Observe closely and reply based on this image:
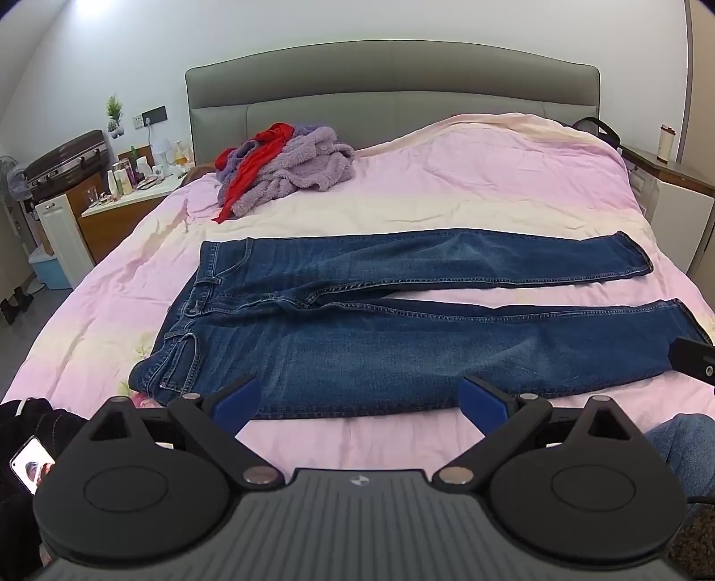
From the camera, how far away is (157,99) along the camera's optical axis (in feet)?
4.024

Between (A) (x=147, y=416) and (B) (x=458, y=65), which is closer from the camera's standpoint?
(A) (x=147, y=416)

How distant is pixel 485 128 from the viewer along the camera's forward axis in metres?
0.972

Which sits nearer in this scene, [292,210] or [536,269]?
[536,269]

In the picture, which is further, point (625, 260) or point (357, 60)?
point (357, 60)

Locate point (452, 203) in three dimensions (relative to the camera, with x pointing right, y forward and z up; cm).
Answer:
(23.5, 79.5, 24.1)

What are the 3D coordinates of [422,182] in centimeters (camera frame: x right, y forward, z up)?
(17.8, 89.7, 33.3)

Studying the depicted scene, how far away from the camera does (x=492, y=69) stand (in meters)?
0.998

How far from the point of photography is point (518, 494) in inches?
1.98

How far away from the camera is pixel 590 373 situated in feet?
1.262

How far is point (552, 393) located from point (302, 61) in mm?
1370

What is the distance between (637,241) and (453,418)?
0.708 metres

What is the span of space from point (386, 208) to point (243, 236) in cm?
34.8

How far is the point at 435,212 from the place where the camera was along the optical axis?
760mm

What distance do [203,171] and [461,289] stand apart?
113.6 centimetres

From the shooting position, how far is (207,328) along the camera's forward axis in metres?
0.477

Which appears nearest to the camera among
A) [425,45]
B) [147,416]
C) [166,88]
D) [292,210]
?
[147,416]

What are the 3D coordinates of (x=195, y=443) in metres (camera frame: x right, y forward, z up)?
(-0.041, 0.069, -0.036)

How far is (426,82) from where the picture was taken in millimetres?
1067

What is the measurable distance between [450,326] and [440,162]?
65.5 centimetres

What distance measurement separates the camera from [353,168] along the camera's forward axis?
38.11 inches

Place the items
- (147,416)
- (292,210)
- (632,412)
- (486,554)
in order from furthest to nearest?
(292,210)
(632,412)
(147,416)
(486,554)

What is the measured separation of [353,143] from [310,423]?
3.531 feet
